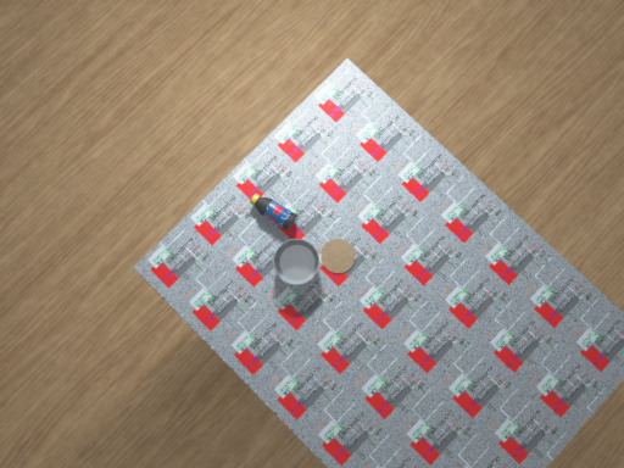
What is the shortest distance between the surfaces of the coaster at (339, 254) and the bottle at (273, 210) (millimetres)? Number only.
105
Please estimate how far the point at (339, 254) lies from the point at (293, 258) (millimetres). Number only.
126
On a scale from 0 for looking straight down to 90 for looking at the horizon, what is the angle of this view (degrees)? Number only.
6
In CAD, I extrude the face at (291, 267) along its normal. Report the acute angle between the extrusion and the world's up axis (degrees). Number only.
0
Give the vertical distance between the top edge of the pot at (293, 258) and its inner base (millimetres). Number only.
58
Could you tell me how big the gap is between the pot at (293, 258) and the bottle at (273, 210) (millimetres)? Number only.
32
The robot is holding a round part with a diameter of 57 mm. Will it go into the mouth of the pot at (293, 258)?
yes
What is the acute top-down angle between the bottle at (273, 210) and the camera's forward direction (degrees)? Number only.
57
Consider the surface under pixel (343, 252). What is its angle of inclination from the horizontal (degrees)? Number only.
0
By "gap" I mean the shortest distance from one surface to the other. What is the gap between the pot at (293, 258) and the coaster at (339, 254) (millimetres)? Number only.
15
